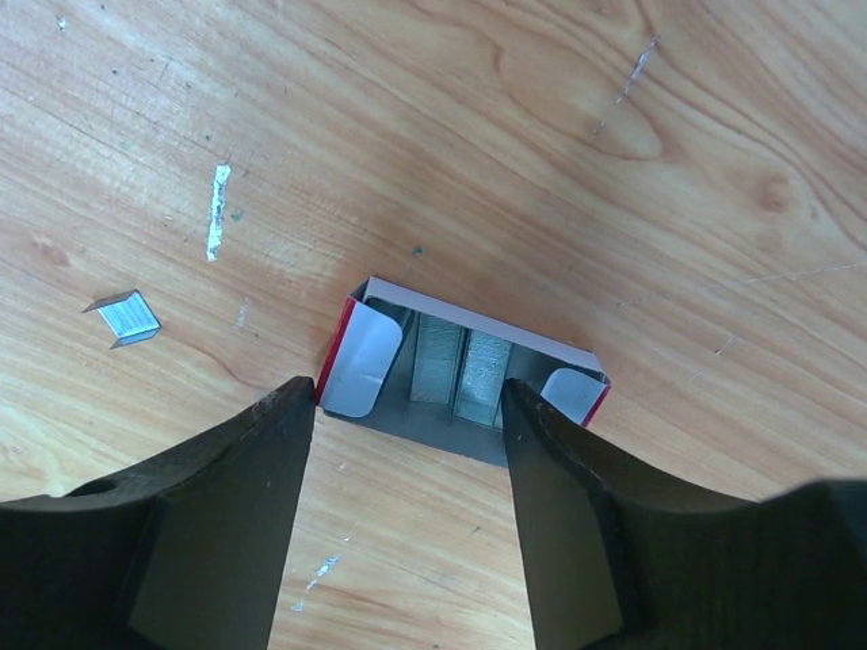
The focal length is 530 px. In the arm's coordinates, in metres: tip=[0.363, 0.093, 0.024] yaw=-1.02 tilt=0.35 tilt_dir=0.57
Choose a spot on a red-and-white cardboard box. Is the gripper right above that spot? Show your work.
Red-and-white cardboard box: at (369, 369)
Going straight down, the gripper lands at: (407, 384)
Gap right in the picture: about -0.009 m
Gap up in the picture: about 0.012 m
Picture right, in the arm's axes = (cos(yaw), sin(yaw)) = (cos(-1.02), sin(-1.02)) = (0.523, -0.852)
Picture up, in the arm's axes = (-sin(yaw), cos(yaw)) = (0.852, 0.523)
Move = gap right * picture right + gap up * picture up = -0.009 * (0.523, -0.852) + 0.012 * (0.852, 0.523) = (0.006, 0.014) m
Goal = tip + move = (0.363, 0.093) + (0.006, 0.014) = (0.369, 0.107) m
Distance to move = sqrt(0.006^2 + 0.014^2) = 0.015 m
Lined up (within 0.02 m)? 0.015 < 0.02, so yes
